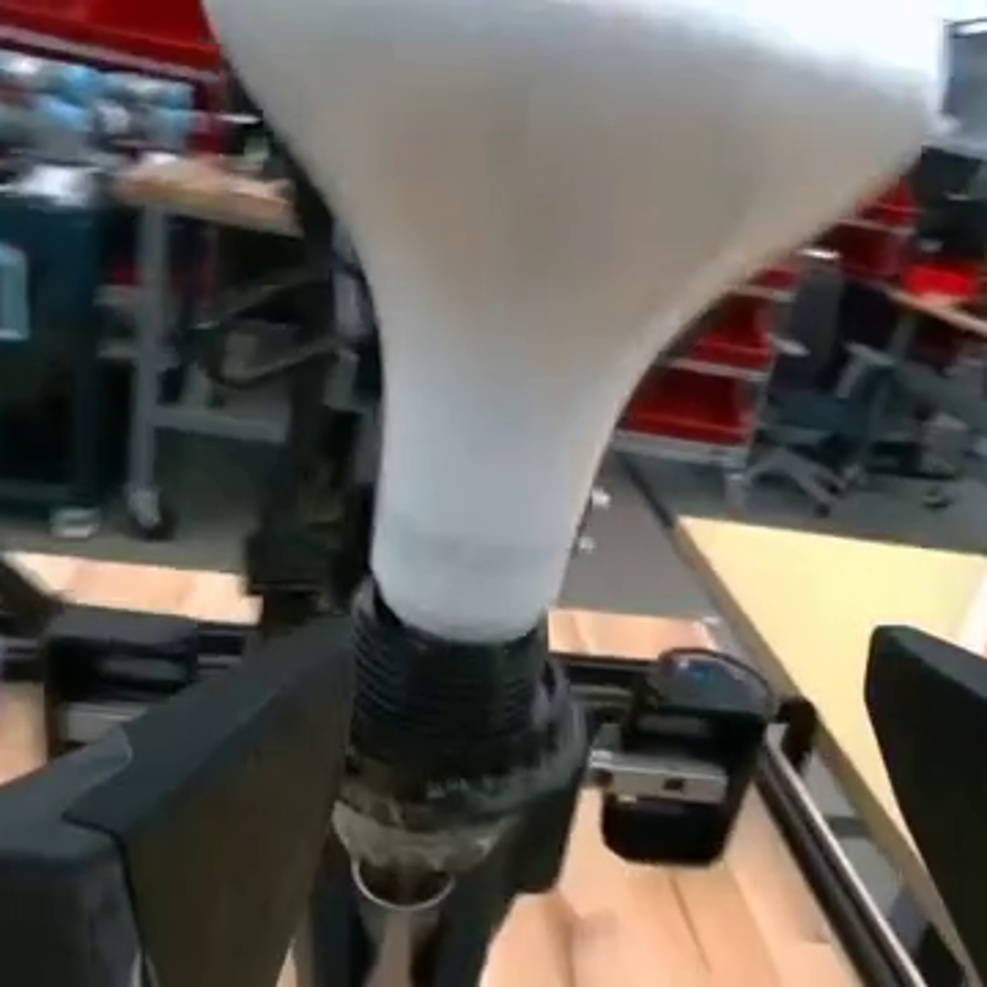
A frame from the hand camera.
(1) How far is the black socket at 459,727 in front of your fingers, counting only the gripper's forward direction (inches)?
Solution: 1.2 in
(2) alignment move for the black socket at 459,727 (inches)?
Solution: left by 0.9 in / down by 1.3 in
